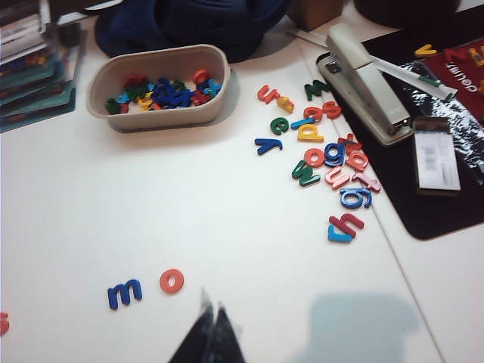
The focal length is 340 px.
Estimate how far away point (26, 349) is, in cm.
34.9
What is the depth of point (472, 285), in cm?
31.2
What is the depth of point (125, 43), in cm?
51.4
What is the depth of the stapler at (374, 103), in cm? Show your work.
Real span: about 15.2 cm
Edges: (326, 39), (402, 140)
Apparent span = sqrt((402 - 326)^2 + (140 - 39)^2) = 126 px
Depth = focal length * real span / apparent span = 340 * 15.2 / 126 = 41.0 cm
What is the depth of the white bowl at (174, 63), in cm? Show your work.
Real span: about 11.0 cm
Edges: (153, 50), (163, 127)
Apparent span = sqrt((163 - 153)^2 + (127 - 50)^2) = 78 px
Depth = focal length * real span / apparent span = 340 * 11.0 / 78 = 47.9 cm
